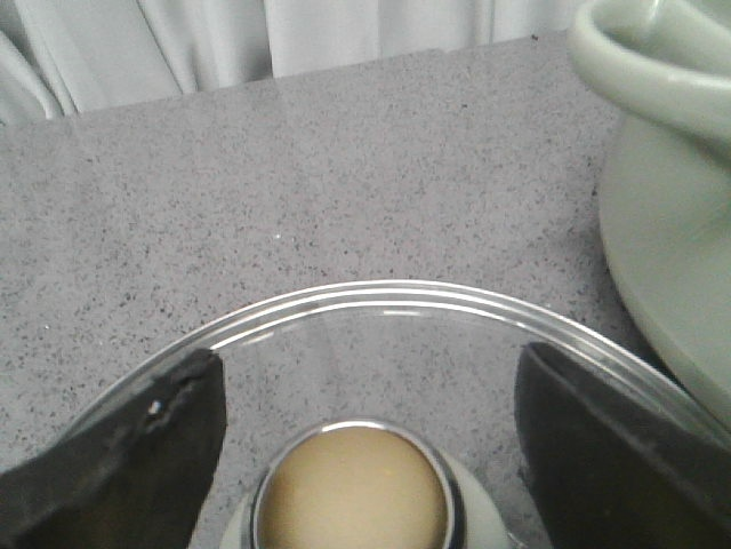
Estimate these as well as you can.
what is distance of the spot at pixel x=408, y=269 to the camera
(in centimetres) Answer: Depth: 26.6 centimetres.
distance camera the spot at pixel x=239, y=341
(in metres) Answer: Looks like 0.239 metres.
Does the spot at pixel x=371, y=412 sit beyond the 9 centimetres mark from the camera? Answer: Yes.
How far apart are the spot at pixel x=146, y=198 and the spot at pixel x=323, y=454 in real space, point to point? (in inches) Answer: Roughly 9.9 inches in a straight line.
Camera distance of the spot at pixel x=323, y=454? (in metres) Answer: Its depth is about 0.125 metres.
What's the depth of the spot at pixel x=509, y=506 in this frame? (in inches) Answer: It's roughly 6.9 inches from the lens.
